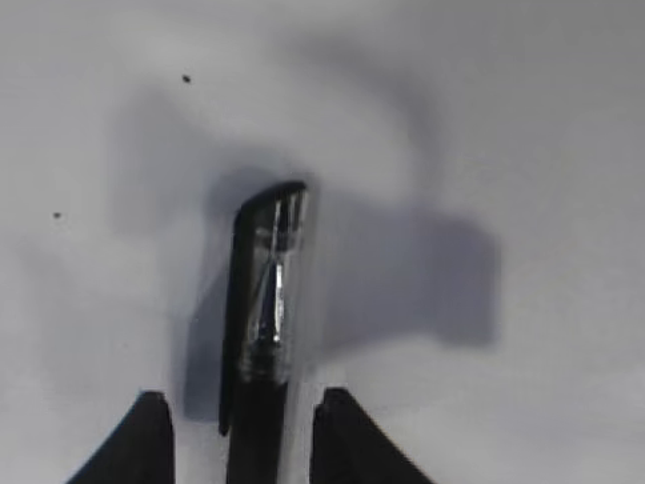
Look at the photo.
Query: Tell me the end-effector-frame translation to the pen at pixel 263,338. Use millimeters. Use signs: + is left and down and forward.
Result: -5, -11, 7
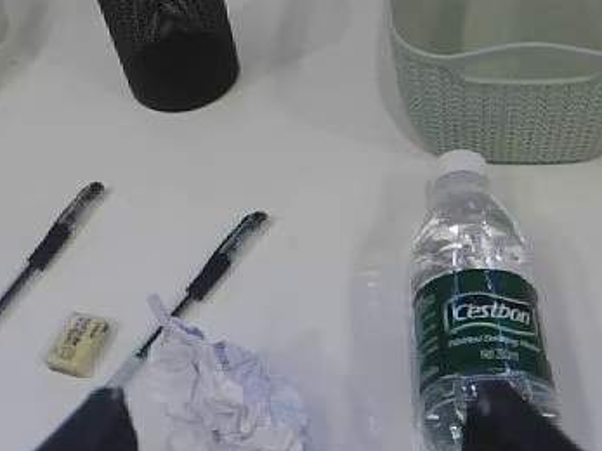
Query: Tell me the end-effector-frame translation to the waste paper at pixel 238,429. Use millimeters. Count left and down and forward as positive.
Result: 20, 158, 202
